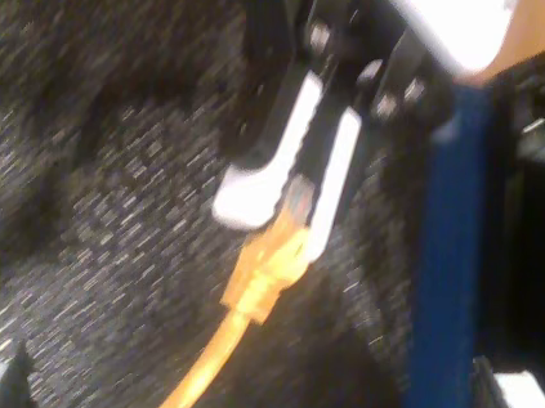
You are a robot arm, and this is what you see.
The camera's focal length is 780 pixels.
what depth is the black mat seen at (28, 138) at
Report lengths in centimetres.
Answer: 51.9 centimetres
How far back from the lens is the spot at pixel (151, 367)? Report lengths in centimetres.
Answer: 53.7 centimetres
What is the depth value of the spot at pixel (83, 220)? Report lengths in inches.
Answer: 20.8 inches
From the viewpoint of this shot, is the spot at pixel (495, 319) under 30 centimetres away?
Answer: no
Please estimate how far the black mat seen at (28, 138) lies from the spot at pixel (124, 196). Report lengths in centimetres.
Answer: 7.4 centimetres
